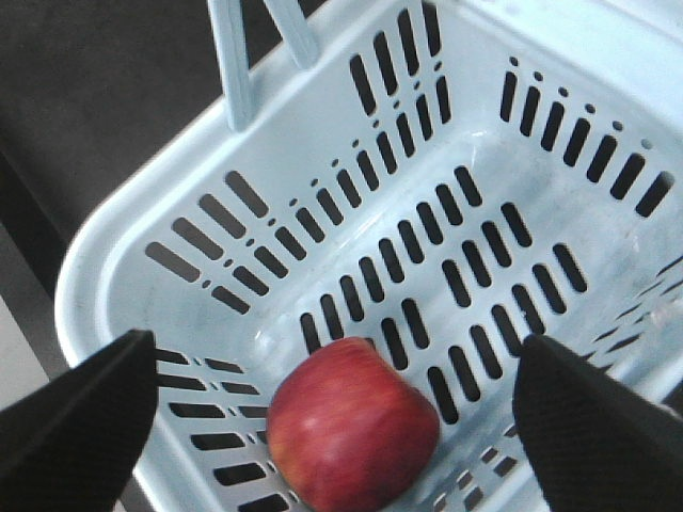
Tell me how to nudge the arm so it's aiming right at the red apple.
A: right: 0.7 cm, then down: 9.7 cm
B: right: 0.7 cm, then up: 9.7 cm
A
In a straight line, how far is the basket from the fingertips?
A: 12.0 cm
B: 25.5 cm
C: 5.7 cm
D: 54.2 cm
B
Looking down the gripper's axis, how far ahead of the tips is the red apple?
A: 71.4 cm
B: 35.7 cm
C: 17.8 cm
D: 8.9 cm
D
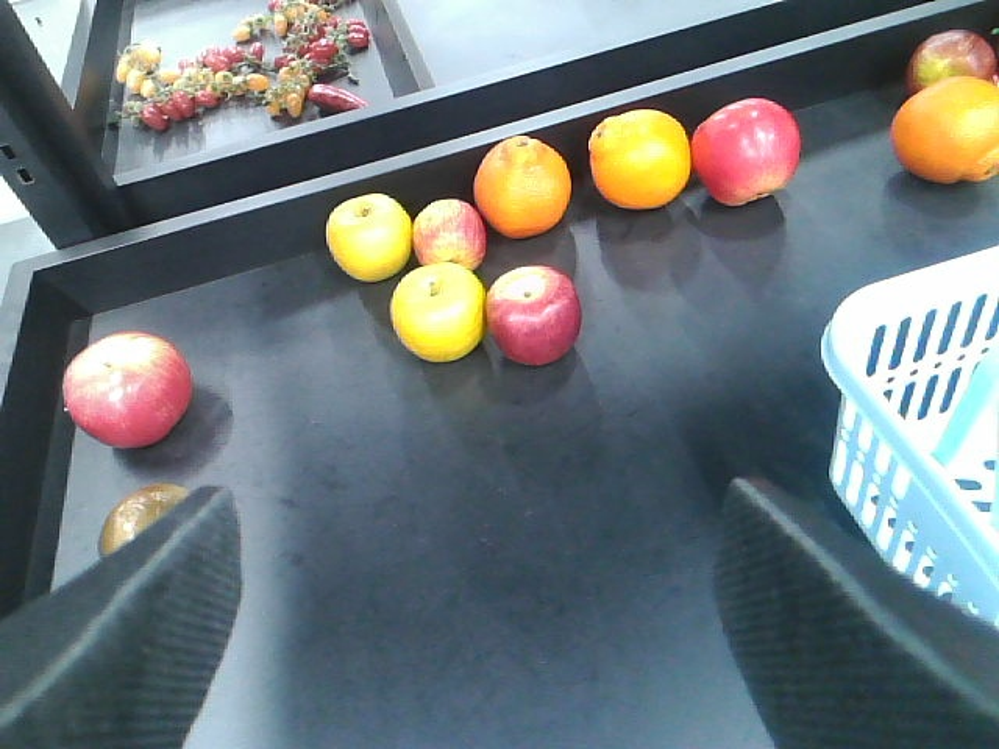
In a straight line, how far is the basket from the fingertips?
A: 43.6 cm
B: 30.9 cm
A
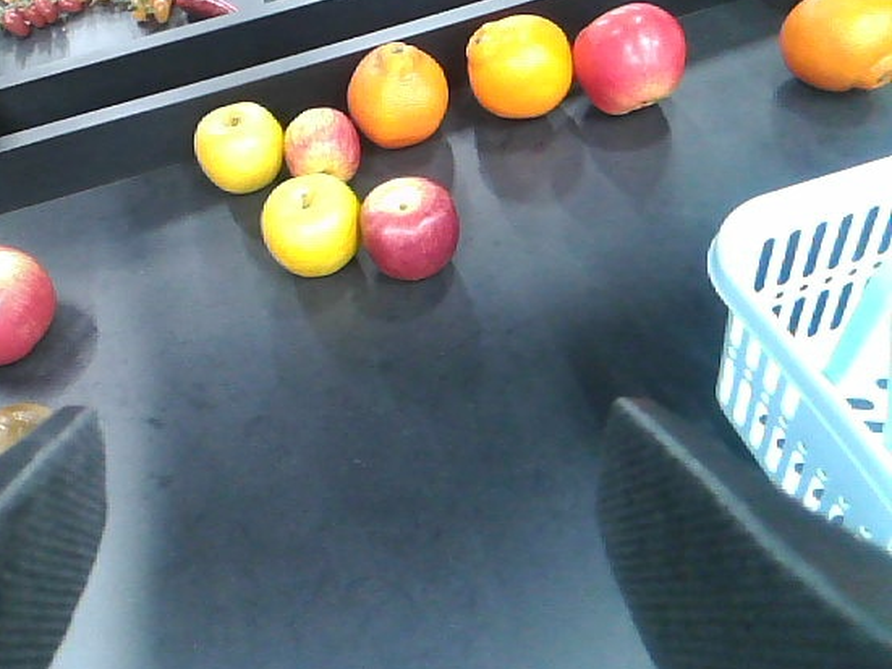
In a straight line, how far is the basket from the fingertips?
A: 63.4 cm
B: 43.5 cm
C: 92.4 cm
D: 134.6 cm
B
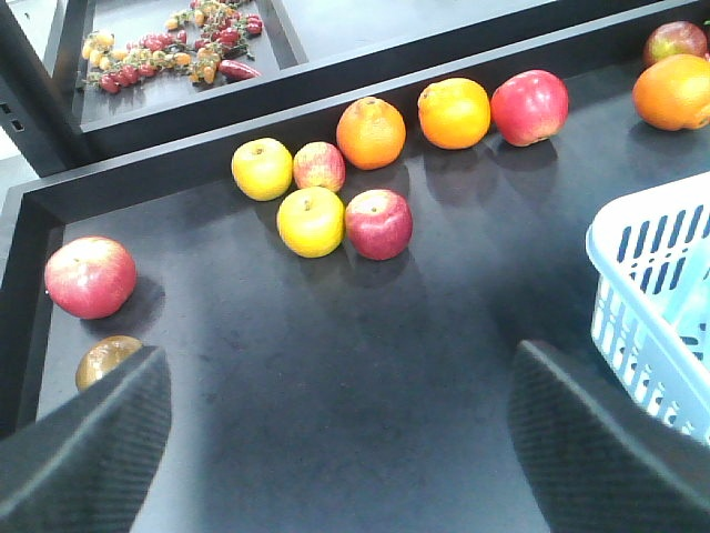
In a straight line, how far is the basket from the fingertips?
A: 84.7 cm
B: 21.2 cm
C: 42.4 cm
C
